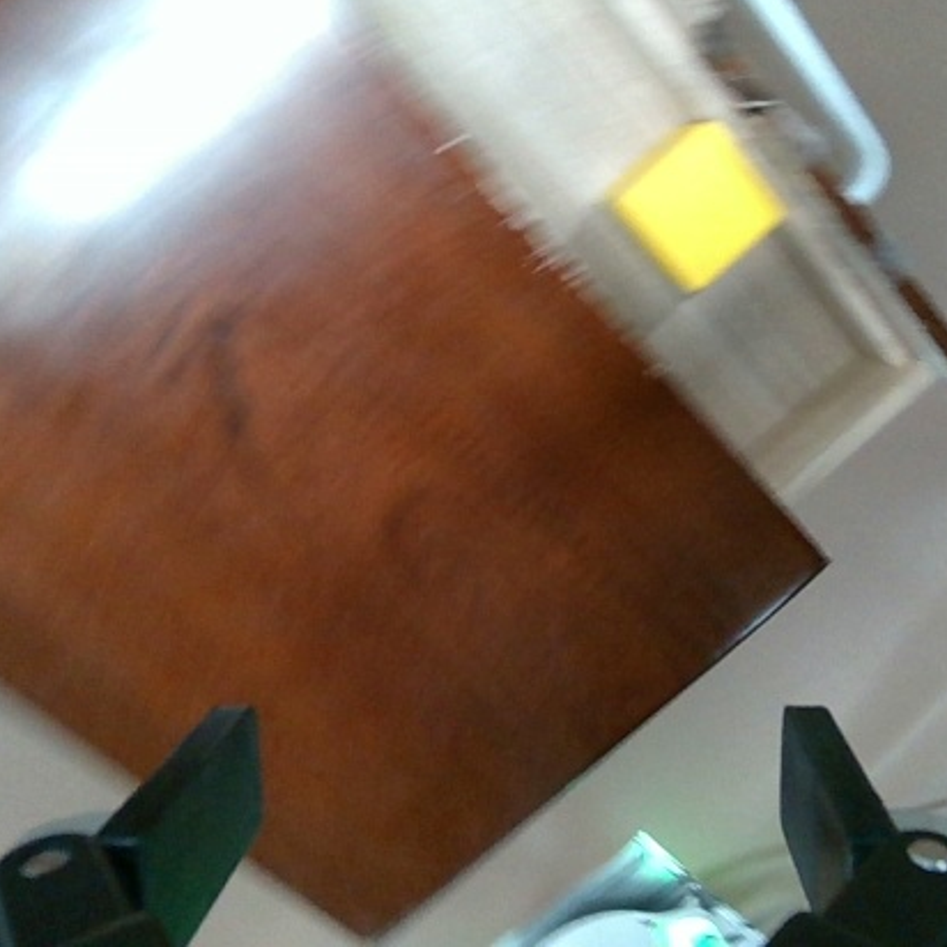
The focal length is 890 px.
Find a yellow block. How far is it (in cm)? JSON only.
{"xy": [697, 205], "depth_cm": 34.9}
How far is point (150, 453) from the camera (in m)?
0.30
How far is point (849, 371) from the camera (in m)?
0.42
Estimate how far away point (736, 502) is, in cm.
34.6
